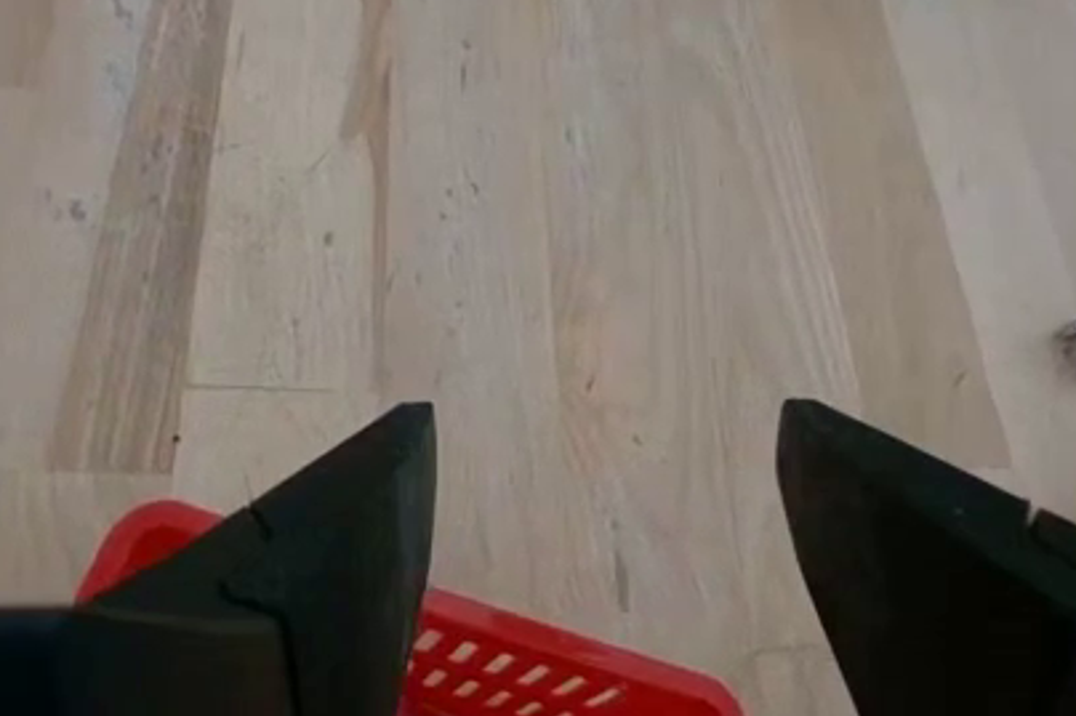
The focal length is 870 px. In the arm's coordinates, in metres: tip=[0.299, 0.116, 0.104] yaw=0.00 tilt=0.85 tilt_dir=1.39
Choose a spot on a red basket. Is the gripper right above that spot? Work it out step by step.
Red basket: at (515, 680)
Going straight down, the gripper lands at: (472, 570)
Error right in the image ≈ 0.004 m
Error up in the image ≈ -0.025 m
Image right, in the arm's axes = (cos(yaw), sin(yaw)) = (cos(0.00), sin(0.00)) = (1.000, 0.000)
Image up, in the arm's axes = (-sin(yaw), cos(yaw)) = (0.000, 1.000)
Move = error right × image right + error up × image up = 0.004 × (1.000, 0.000) + (-0.025) × (0.000, 1.000) = (0.004, -0.025) m
Target = tip + move = (0.299, 0.116) + (0.004, -0.025) = (0.303, 0.091) m
Length of the move = √(0.004² + (-0.025)²) = 0.025 m
Lined up (within 0.02 m)? 0.025 ≥ 0.02, so no
